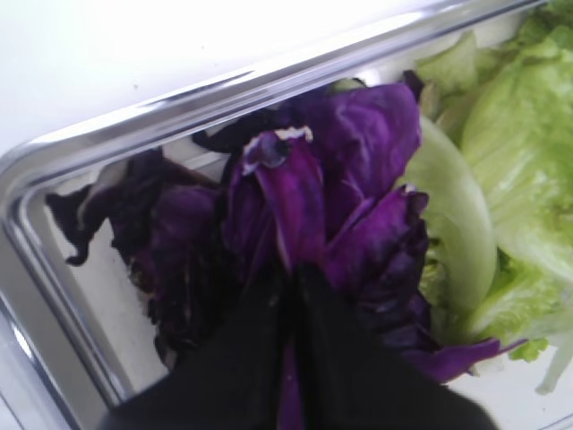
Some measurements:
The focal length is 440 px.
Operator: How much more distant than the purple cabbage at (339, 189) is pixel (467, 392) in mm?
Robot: Approx. 63 millimeters
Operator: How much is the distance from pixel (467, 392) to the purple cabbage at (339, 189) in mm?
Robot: Approx. 124 millimeters
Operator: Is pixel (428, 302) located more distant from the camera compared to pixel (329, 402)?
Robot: Yep
